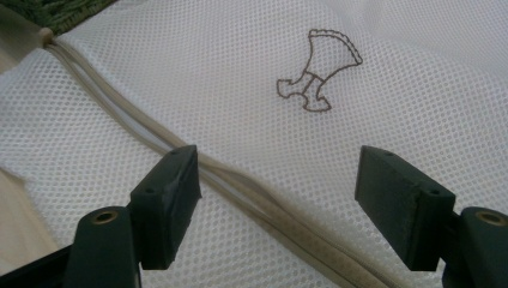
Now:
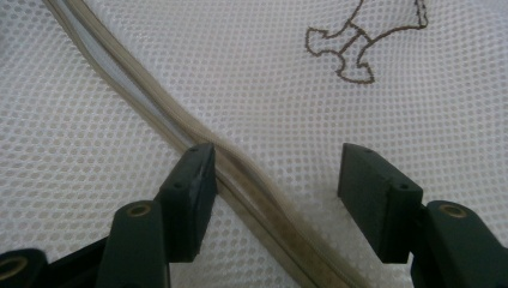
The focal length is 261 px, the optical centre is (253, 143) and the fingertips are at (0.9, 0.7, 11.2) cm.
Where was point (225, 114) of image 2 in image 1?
[224, 147]
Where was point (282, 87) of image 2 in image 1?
[265, 124]
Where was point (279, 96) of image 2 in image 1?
[265, 131]
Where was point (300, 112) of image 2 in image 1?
[281, 139]
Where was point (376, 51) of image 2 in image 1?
[328, 86]
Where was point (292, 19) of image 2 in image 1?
[265, 76]
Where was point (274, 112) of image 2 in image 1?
[263, 143]
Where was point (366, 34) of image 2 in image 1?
[318, 76]
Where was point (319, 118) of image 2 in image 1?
[296, 141]
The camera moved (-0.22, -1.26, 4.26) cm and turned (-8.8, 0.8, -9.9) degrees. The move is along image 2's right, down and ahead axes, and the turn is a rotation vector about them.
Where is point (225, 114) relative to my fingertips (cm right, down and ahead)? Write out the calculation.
In image 1: (224, 147)
Lens distortion: small
Without the rotation = (224, 147) rotated by (8.8, -0.8, 9.9) degrees = (223, 101)
Shift in y = 101 − 114 = -13 px
Pixels from centre = 101 − 143 = -42 px
Depth = (focal length × move down − pixels from centre × move ahead) ÷ shift = (261 × (-1.26) − (-42) × 4.26) ÷ (-13) = (-328.86 − (-178.92)) ÷ (-13) = -149.94 ÷ (-13) = 11.5 cm
Right of the camera = (x − centre x) × depth ÷ focal length = (225 − 253) × 11.5 ÷ 261 = -1.2 cm
Down from the camera = (y − centre y) × depth ÷ focal length = (114 − 143) × 11.5 ÷ 261 = -1.3 cm
Offset = (right, down, depth) − fingertips = (-1.2, -1.3, 11.5) − (0.9, 0.7, 11.2) = (-2.1, -2.0, 0.3) cm
Between the fingers? maybe
